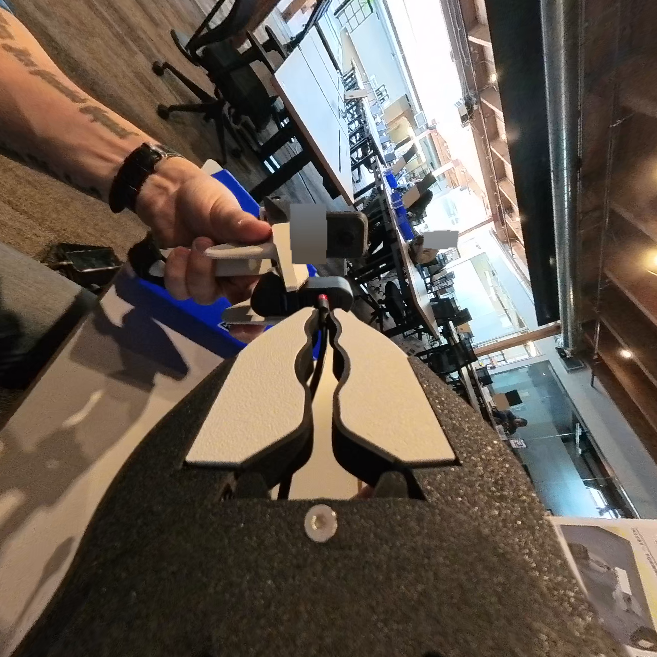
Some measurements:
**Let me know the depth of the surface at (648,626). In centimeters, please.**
Approx. 34.3 centimeters

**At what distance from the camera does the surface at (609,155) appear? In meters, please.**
Approx. 2.986 meters

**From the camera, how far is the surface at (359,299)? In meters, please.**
Approx. 3.572 meters

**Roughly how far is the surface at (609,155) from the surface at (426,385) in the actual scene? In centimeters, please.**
Approx. 459.4 centimeters

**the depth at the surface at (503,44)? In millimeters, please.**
Approx. 3028 millimeters

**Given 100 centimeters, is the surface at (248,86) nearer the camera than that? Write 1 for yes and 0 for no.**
0

